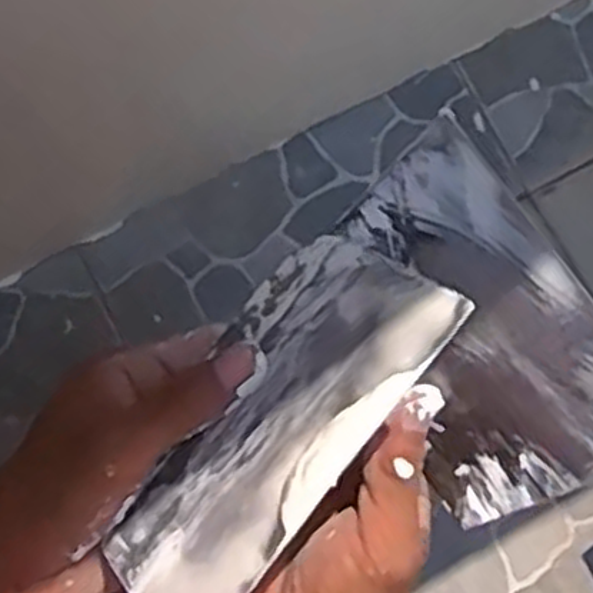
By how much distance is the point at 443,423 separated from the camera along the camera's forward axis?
0.365 m

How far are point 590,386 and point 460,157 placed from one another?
3.64 inches

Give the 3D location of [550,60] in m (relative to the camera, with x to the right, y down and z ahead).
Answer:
(0.235, -0.218, 0.877)

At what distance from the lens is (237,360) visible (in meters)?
0.336

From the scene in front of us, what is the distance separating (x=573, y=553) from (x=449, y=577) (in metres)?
0.104

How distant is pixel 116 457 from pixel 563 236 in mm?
630

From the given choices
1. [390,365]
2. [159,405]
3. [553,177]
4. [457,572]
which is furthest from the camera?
[553,177]

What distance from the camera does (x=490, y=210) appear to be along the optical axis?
0.340 metres

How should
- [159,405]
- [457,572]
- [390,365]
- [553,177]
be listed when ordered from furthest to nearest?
1. [553,177]
2. [457,572]
3. [159,405]
4. [390,365]

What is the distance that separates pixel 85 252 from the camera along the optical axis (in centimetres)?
79.8

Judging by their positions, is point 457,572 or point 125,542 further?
point 457,572

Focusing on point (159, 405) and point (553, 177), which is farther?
point (553, 177)

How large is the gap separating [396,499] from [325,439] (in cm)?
6.6

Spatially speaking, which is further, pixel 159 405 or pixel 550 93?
pixel 550 93

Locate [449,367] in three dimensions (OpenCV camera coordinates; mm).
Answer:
(57, 27, 360)

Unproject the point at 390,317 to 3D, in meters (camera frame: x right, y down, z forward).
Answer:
(0.031, 0.007, 0.315)

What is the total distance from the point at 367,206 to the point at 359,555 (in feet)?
0.415

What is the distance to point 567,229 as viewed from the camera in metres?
0.866

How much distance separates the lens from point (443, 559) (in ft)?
2.573

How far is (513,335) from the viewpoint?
34.7cm

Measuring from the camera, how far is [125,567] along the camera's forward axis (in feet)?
1.085

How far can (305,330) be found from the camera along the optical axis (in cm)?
33.9

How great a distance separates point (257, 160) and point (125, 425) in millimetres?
514
